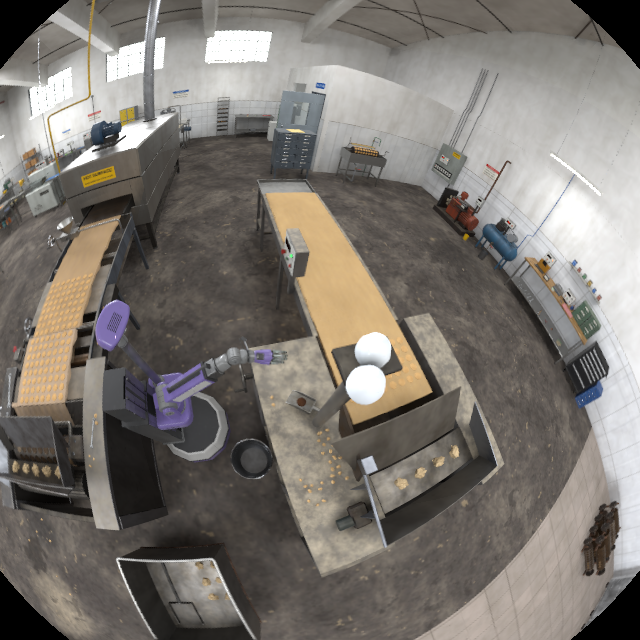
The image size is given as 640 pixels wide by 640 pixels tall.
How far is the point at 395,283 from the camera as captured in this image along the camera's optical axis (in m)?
3.47

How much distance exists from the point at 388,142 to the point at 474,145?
242.9 cm

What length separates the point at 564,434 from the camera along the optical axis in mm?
2410

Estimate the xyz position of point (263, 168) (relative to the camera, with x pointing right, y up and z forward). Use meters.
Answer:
(-1.406, 3.769, 5.181)

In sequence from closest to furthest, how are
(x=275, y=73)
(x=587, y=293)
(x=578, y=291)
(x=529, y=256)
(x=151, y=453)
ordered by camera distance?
(x=151, y=453) < (x=587, y=293) < (x=578, y=291) < (x=529, y=256) < (x=275, y=73)

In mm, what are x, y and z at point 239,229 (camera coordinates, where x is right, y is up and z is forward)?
(-1266, 1424, 3534)

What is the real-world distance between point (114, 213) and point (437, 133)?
7943 mm

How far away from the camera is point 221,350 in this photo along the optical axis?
2.35 m

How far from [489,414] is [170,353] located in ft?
12.62

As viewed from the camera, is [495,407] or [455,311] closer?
[495,407]

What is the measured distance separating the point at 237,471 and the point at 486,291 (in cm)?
489.8

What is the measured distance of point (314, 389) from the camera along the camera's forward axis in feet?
4.63

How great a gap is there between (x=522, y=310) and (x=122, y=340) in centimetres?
614.9

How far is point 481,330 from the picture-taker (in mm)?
3319

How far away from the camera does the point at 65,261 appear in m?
1.51

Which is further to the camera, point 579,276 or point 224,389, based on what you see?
point 579,276

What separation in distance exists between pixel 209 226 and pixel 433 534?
16.441 feet

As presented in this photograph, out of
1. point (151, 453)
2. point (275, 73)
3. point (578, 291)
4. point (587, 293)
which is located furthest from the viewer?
point (275, 73)

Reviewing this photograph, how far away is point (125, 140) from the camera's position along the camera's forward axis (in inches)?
76.00

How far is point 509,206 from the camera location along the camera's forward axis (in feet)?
13.83

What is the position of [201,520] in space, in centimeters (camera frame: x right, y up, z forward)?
(-98.7, -167.0, 138.4)

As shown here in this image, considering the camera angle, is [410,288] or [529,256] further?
[529,256]

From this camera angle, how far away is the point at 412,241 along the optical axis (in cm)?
433.5
